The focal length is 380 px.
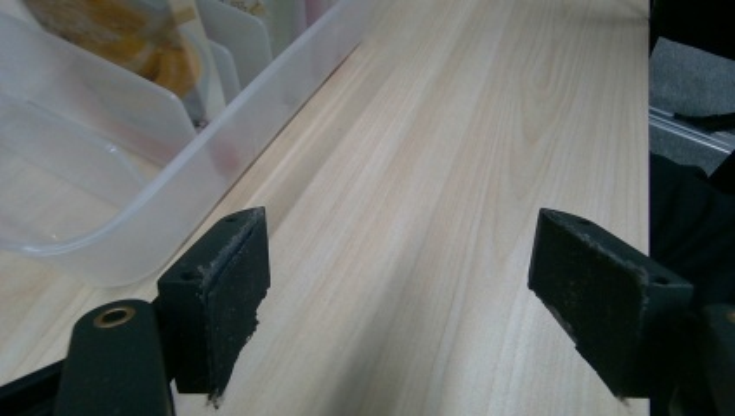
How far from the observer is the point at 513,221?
188 mm

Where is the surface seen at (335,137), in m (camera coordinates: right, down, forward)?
(-0.018, -0.038, 0.205)

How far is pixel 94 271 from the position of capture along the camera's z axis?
126 mm

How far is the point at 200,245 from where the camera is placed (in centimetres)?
8.0

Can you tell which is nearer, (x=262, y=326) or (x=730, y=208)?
(x=262, y=326)

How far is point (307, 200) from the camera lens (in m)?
0.183

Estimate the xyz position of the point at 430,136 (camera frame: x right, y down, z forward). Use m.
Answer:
(0.035, -0.041, 0.212)

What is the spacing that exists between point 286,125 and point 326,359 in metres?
0.123

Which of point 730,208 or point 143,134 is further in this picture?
point 730,208

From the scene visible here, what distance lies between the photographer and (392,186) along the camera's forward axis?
0.191 metres

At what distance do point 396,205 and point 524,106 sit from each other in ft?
0.373

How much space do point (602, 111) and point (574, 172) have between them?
61mm

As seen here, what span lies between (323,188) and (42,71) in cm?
15.3

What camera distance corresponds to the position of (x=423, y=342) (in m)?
0.153

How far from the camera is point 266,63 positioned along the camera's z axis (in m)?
0.170

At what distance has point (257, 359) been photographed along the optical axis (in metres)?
0.143

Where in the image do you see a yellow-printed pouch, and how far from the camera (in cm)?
[130, 33], 12.2 cm

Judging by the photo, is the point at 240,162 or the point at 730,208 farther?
the point at 730,208
